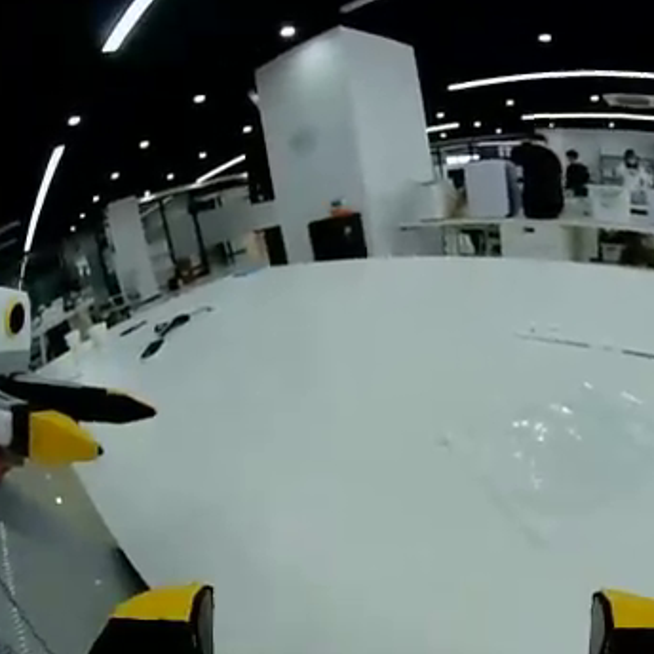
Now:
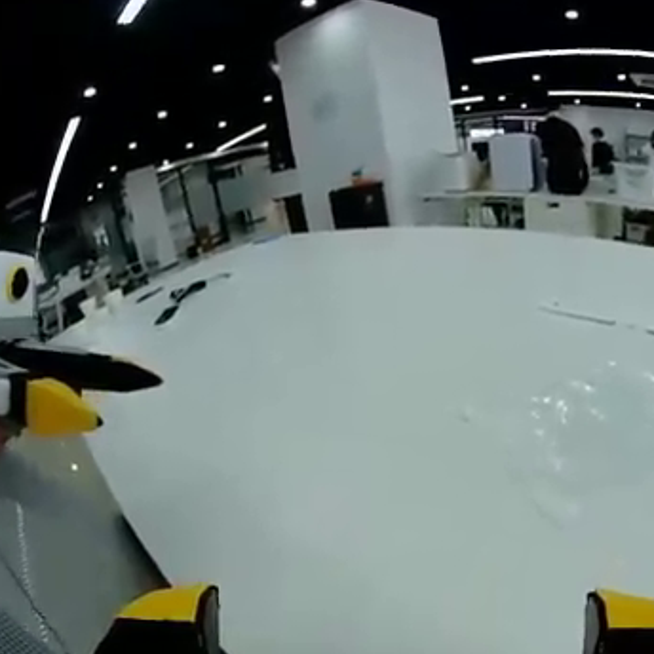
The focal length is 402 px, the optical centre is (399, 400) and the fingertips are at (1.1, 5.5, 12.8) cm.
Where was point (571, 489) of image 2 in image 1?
[551, 507]
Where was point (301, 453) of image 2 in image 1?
[289, 481]
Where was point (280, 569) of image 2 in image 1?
[272, 589]
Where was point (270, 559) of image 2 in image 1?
[262, 580]
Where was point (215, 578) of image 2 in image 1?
[210, 580]
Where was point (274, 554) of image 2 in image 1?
[266, 575]
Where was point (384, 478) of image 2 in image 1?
[370, 503]
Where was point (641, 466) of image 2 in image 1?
[620, 481]
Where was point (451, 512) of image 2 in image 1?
[436, 533]
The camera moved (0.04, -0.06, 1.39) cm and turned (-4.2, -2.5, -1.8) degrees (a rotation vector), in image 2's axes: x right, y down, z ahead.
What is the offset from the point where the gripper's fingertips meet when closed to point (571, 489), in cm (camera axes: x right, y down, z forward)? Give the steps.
In image 1: (551, 507)
Lens distortion: too large to triangulate
Depth by eye ≈ 28.3 cm
Right of the camera ≈ 13.1 cm
Down from the camera ≈ 6.8 cm
Offset = (right, down, depth) - fingertips = (13.1, 6.8, 28.3) - (1.1, 5.5, 12.8) = (12.0, 1.3, 15.5) cm
Would the fingertips close on that exact spot? no
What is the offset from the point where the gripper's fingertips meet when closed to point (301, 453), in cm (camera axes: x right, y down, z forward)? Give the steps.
In image 1: (289, 481)
Lens distortion: small
Corrected for the turn = (289, 481) rotated by (4.2, 2.5, 1.8) degrees = (307, 447)
Parallax in x = 307 - 301 = 6 px, too small to triangulate
Depth by eye ≈ 36.7 cm
Right of the camera ≈ -9.2 cm
Down from the camera ≈ 4.9 cm
Offset = (right, down, depth) - fingertips = (-9.2, 4.9, 36.7) - (1.1, 5.5, 12.8) = (-10.3, -0.6, 23.9) cm
Would the fingertips close on that exact spot? no
